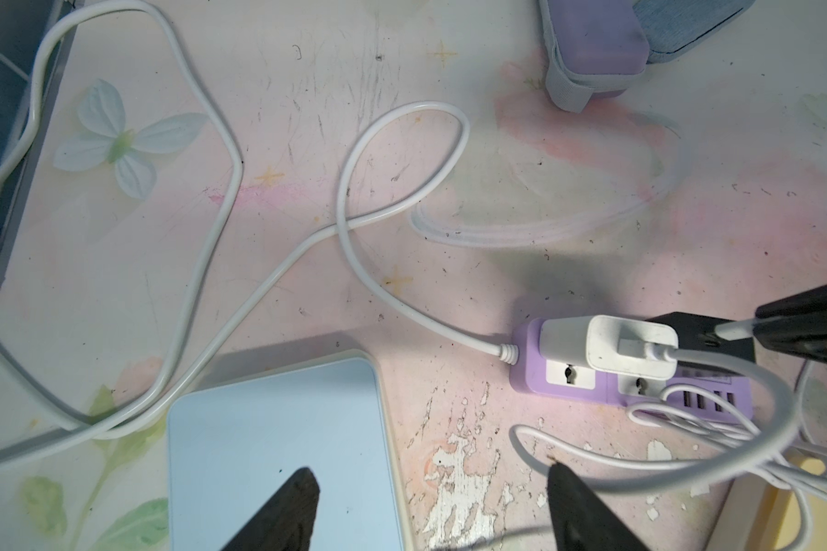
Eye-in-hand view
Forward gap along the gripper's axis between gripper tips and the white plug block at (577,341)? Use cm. 6.9 cm
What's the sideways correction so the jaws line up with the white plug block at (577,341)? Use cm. 7.5 cm right
